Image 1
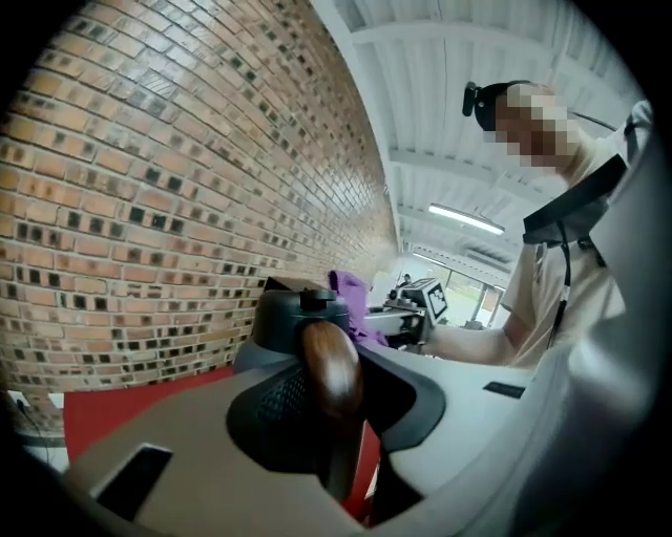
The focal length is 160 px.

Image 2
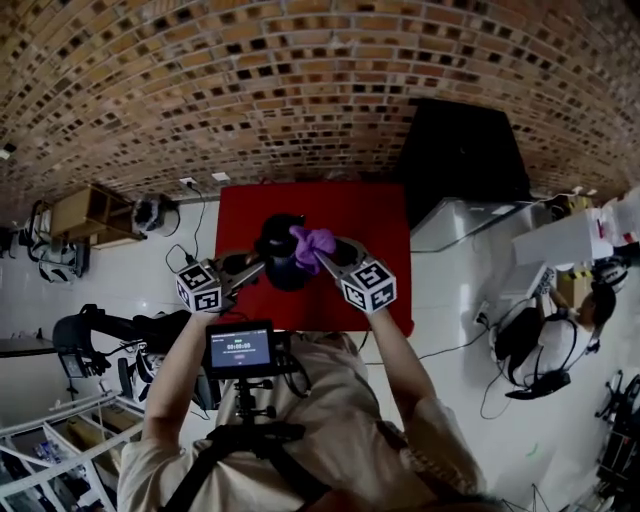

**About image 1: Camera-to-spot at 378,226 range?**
7.8 feet

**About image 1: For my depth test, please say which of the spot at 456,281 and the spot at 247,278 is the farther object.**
the spot at 456,281

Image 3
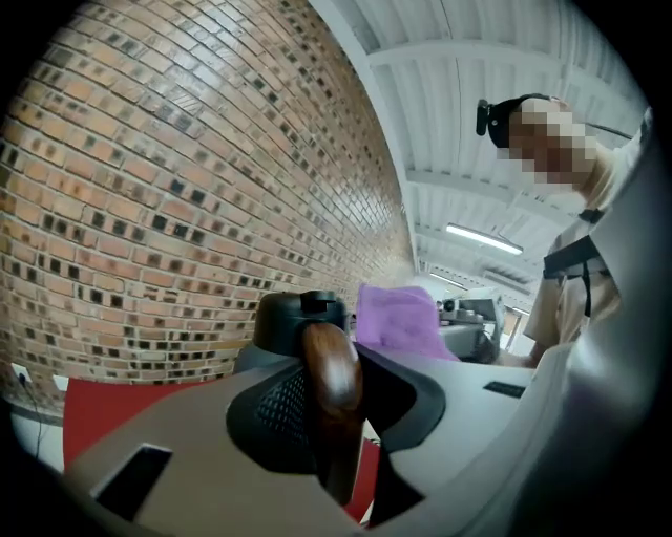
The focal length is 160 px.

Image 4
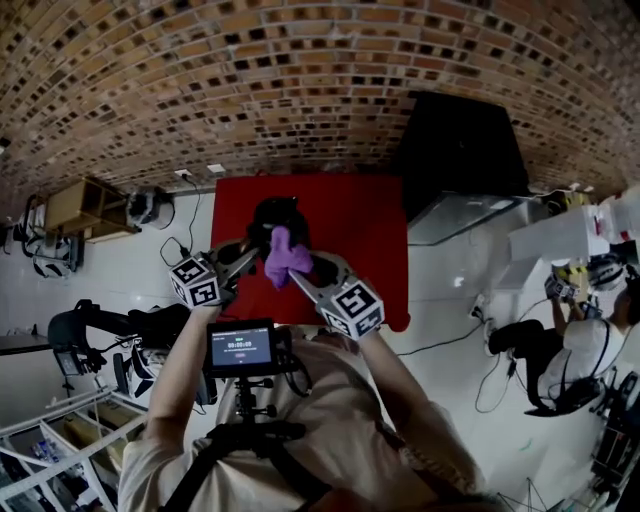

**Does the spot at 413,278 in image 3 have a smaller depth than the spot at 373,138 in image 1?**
nope

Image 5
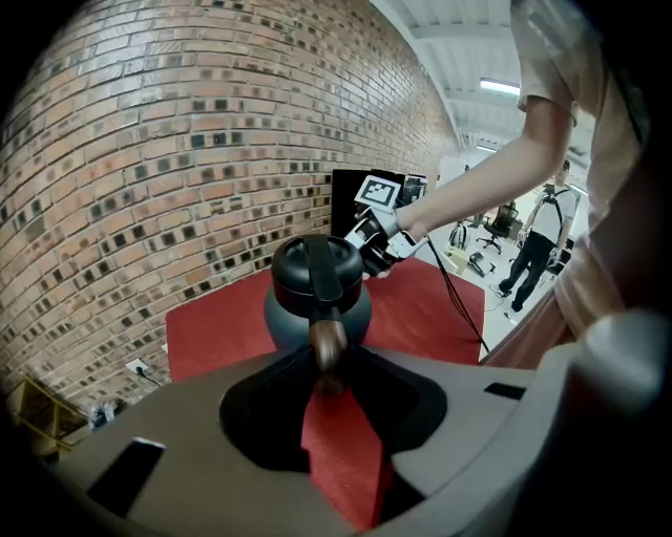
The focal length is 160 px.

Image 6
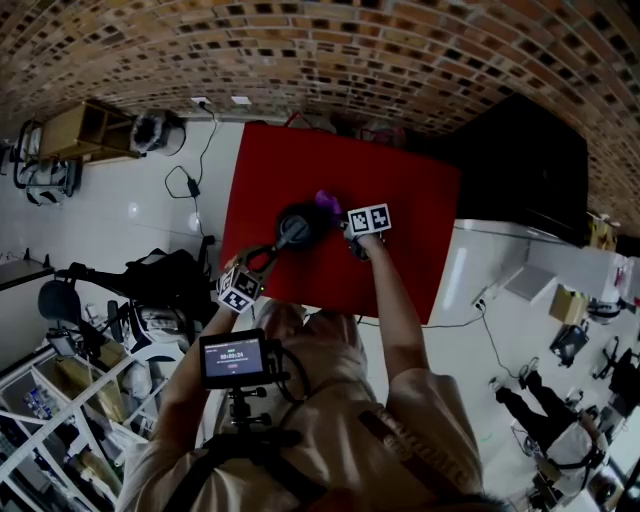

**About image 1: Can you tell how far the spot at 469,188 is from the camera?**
6.0 feet

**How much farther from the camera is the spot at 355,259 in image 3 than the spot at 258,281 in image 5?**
3.2 feet

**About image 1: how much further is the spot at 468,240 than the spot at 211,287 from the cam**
9.3 feet

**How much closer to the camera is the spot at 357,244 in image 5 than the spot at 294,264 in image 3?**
2.0 feet

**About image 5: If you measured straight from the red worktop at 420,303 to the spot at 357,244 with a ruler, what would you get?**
0.9 feet

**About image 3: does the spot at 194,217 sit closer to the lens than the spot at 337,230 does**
yep

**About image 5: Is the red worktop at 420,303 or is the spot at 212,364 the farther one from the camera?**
the red worktop at 420,303

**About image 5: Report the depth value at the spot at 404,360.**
0.2 feet

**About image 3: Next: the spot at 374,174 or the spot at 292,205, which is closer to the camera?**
the spot at 292,205

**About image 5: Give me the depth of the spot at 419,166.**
5.5 feet

